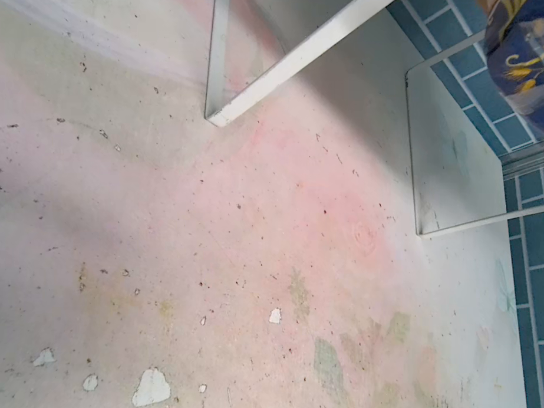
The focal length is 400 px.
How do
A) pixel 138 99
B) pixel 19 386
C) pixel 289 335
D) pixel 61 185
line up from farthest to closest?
pixel 289 335 > pixel 138 99 > pixel 61 185 > pixel 19 386

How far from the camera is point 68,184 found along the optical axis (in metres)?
0.195

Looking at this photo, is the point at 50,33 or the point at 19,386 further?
the point at 50,33

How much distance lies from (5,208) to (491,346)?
1.927 feet

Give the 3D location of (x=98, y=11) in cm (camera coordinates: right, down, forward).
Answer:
(-9.8, -9.7, 24.0)

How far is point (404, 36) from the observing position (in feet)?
1.862

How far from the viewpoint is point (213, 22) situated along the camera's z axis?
306 millimetres

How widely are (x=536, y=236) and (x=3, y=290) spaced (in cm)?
81.2

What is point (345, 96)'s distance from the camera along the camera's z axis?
1.363 ft

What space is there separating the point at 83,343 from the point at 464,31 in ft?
2.040

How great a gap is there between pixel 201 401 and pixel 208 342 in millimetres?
31

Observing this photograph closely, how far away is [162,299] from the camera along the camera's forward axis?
211 millimetres

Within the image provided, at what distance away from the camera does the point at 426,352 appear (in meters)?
0.403

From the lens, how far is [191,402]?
0.204 meters

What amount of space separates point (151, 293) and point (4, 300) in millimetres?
69

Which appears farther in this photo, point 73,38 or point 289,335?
point 289,335

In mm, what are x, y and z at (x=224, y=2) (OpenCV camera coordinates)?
(-37, -133, 320)

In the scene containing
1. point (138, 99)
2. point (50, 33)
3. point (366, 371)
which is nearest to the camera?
point (50, 33)

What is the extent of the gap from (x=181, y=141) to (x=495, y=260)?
56.3 cm

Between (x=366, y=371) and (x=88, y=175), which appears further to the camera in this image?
(x=366, y=371)

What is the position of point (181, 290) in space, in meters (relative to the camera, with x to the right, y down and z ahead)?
(-0.053, 0.048, 0.221)

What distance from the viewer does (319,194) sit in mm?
343

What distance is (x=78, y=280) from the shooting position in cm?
18.4
